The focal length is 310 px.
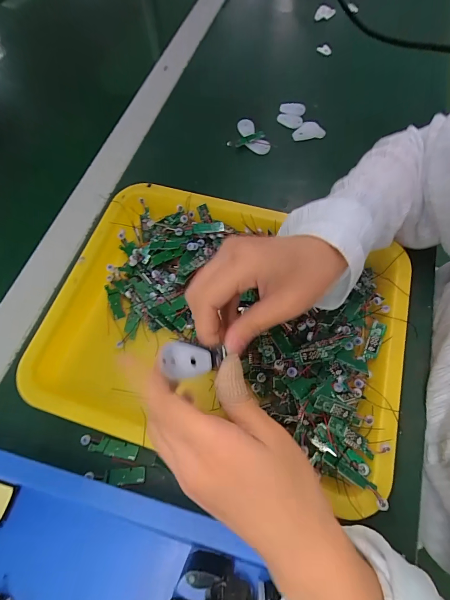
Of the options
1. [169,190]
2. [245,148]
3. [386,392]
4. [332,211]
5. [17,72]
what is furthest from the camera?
[17,72]

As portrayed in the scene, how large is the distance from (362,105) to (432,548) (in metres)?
0.759

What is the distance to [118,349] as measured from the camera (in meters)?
0.319

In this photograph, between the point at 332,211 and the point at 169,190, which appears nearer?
the point at 332,211

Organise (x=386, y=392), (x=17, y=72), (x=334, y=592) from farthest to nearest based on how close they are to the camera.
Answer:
(x=17, y=72) > (x=386, y=392) > (x=334, y=592)

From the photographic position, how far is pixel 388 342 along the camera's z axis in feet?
0.938

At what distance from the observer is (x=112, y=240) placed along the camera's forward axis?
35.4 cm

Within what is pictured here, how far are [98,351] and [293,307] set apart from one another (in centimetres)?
20.7

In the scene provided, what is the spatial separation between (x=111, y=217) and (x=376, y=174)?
0.269 meters

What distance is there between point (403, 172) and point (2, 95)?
62.54 inches

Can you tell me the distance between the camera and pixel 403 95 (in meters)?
0.688

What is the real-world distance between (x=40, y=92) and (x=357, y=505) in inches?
66.06

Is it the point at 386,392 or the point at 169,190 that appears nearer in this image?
the point at 386,392

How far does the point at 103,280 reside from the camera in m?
0.344

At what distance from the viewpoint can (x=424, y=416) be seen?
28.3 cm

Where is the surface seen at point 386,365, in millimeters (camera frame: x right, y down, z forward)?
(143, 58, 279)

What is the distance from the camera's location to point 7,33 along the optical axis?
1.090 m

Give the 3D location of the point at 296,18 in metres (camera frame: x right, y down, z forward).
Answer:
(0.149, -0.588, 0.656)

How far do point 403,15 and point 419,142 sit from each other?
2.071 ft

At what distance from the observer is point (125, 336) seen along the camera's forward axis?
0.323 meters

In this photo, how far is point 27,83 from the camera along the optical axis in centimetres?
124.2

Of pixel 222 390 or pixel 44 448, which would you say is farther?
pixel 44 448

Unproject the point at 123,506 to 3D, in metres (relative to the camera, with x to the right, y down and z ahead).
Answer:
(-0.076, 0.155, 0.236)
